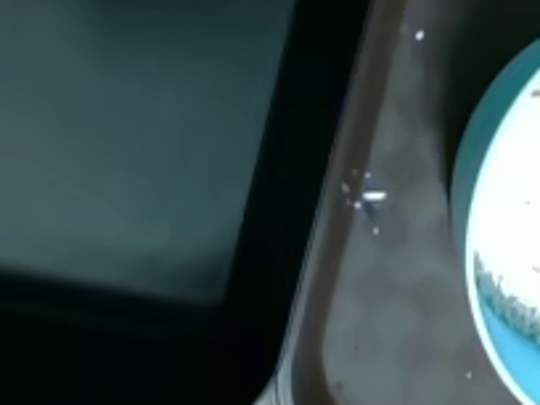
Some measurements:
- the surface at (x=115, y=223) observed depth: 23.5 cm.
- the surface at (x=255, y=239) depth value: 23.7 cm.
- the surface at (x=173, y=281) z-depth: 24.1 cm.
- the surface at (x=459, y=88) depth from viewpoint: 23.6 cm.
- the surface at (x=493, y=157) observed depth: 22.4 cm.
